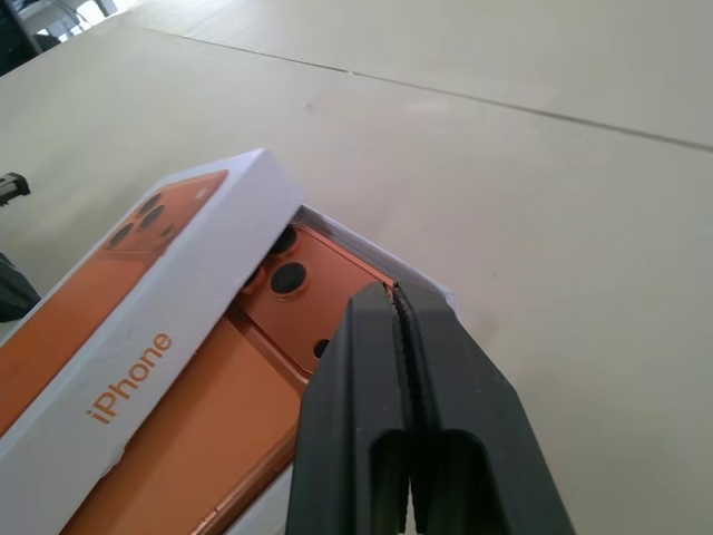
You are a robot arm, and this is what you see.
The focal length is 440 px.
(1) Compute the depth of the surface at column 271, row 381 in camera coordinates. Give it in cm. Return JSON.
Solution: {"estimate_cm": 12.5}
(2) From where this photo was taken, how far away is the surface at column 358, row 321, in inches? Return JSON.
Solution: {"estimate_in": 2.9}
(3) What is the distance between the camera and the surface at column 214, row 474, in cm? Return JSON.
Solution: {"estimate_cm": 11.2}
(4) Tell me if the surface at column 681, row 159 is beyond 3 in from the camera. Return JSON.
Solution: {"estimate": true}
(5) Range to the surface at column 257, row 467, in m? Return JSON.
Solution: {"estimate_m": 0.110}
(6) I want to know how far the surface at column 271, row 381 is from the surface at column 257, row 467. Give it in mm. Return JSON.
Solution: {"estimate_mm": 23}
